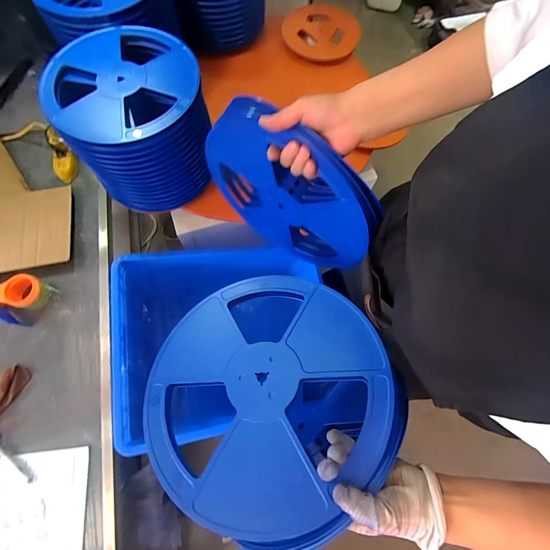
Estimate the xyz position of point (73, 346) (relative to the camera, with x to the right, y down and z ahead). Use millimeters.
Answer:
(-537, 192, 804)

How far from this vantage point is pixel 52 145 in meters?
0.911

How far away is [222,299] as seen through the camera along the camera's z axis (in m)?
0.486

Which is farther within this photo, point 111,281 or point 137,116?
point 111,281

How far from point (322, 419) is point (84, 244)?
2.708ft

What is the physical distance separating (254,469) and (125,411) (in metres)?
0.522

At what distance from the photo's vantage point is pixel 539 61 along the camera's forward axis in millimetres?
243

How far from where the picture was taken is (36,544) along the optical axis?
0.646 metres

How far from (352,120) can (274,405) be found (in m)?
0.353

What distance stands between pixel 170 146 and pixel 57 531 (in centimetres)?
87.4

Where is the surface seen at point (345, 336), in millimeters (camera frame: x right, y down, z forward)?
(97, 85, 417)

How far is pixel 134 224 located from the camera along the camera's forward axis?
131.0 centimetres

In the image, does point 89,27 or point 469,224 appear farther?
point 89,27

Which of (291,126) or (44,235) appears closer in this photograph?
(291,126)

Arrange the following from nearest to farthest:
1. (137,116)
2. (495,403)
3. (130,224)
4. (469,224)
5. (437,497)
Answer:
(495,403) → (469,224) → (437,497) → (137,116) → (130,224)

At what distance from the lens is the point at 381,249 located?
46.3 centimetres

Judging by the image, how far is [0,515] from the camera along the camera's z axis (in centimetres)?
66.6

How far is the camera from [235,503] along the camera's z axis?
33.1 cm

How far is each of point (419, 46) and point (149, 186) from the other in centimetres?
196.1

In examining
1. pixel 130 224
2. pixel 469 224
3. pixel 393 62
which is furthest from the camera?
pixel 393 62

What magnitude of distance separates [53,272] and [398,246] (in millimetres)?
907

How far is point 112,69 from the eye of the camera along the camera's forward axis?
0.652 meters

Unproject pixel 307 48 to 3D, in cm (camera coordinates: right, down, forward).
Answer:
(11.4, -79.8, 106.1)
